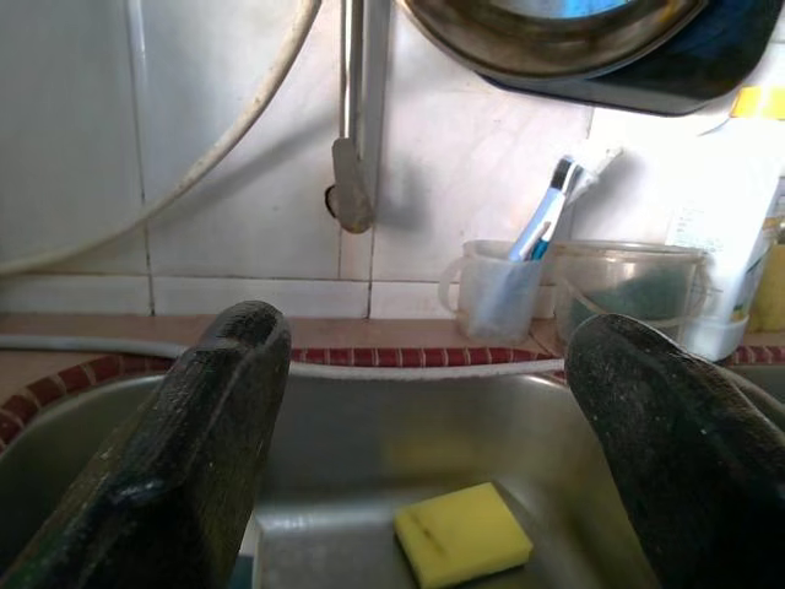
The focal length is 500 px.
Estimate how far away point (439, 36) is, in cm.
37.1
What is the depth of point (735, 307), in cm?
41.4
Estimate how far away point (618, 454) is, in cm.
8.4
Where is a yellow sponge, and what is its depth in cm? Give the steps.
Location: (459, 536)
Edge pixels: (406, 552), (514, 520)
Size in the image = √((514 − 406)² + (552 − 520)²) = 113 px
True size ≈ 9.4 cm
Distance from the camera = focal length × true size / size in the image = 500 × 9.4 / 113 = 41.6 cm
